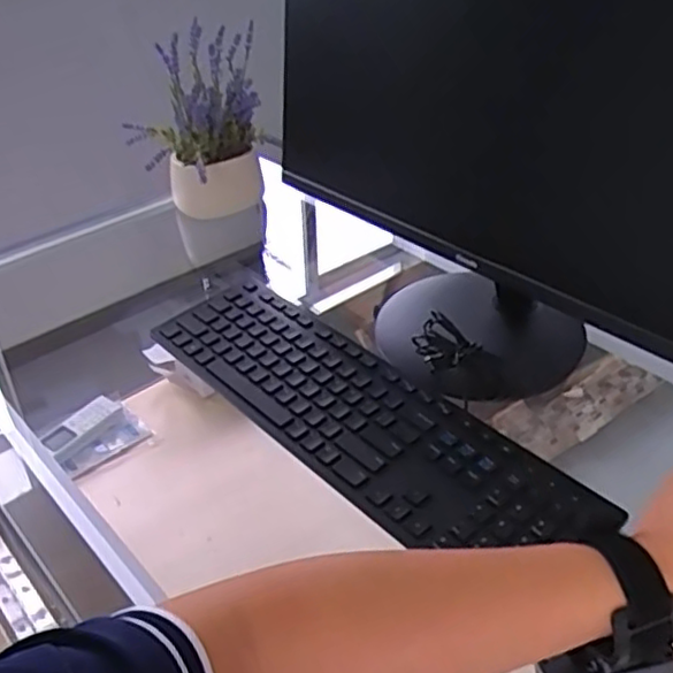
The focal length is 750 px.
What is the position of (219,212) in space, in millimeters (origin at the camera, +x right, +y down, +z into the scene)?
(-159, -169, 1009)

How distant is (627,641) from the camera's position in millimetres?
349

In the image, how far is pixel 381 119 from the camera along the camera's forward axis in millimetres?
1226

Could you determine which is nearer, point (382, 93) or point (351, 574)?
point (351, 574)

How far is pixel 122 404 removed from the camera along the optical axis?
110.0 centimetres

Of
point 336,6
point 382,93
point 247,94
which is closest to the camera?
point 336,6

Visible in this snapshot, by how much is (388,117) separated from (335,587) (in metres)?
1.009

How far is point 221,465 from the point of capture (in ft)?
3.292

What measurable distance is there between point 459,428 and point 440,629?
277mm

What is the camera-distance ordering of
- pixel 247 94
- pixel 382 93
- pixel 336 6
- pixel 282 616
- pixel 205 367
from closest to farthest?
1. pixel 282 616
2. pixel 205 367
3. pixel 336 6
4. pixel 247 94
5. pixel 382 93

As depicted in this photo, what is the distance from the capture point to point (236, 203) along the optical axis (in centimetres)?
100.1

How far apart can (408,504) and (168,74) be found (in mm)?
674

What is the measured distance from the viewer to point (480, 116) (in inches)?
54.24

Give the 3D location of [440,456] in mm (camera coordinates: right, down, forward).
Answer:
(80, 93, 579)

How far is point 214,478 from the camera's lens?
989 millimetres

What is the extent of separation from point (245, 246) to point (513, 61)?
1.929 feet

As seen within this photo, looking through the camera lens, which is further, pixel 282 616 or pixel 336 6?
pixel 336 6

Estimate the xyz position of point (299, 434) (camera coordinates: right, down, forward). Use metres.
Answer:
(-0.030, 0.081, 0.616)

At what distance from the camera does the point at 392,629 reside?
33.4 cm

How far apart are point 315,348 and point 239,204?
0.369m

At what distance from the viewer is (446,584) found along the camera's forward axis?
34.9 cm

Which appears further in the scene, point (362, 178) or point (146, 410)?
point (362, 178)

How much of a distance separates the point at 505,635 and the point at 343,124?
980mm
